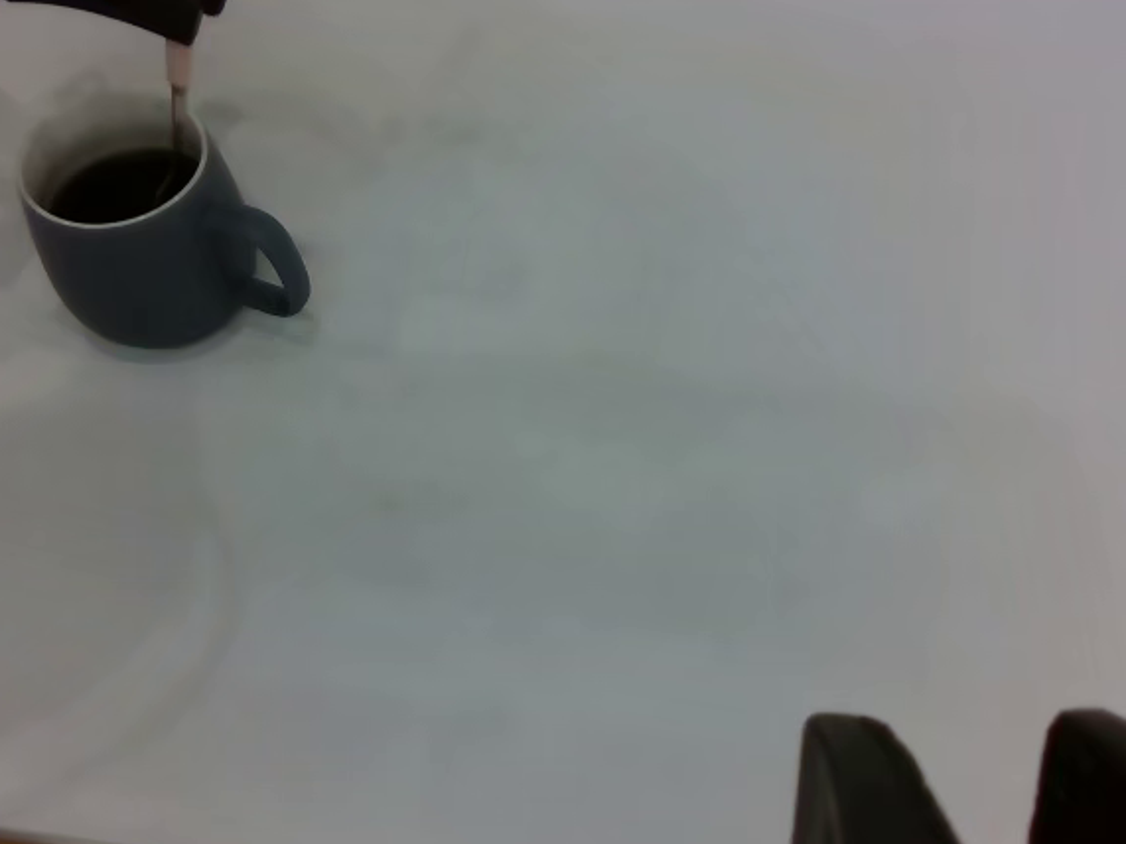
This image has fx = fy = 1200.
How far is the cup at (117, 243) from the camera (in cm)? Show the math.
True size ≈ 9.8 cm
Endpoints: (49, 277), (234, 185)
Apparent size = √((234 − 49)² + (277 − 185)²) = 207 px
Distance from the camera = focal length × true size / apparent size = 1200 × 9.8 / 207 = 56.8 cm
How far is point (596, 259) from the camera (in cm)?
61.6
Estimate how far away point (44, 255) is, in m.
0.544
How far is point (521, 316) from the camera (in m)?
0.597
